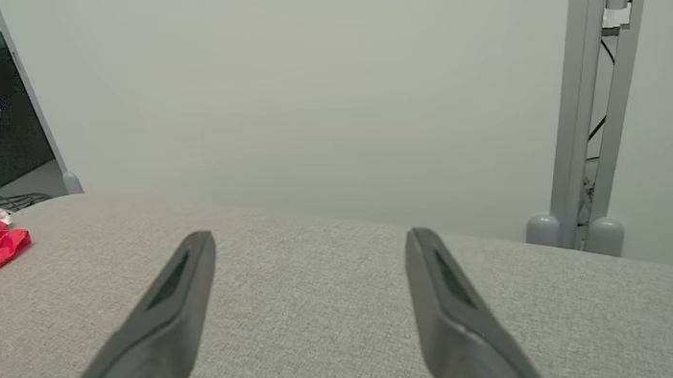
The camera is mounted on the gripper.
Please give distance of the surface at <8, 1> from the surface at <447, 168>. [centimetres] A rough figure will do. My estimate is 86 cm.
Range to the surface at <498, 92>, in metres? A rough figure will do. Depth: 0.58 m.
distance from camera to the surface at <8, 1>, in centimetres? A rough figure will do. Its depth is about 85 cm.
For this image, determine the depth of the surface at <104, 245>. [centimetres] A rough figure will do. About 43 cm.
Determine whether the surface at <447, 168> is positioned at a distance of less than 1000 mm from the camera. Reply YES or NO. YES
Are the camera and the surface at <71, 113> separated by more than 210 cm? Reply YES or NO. NO
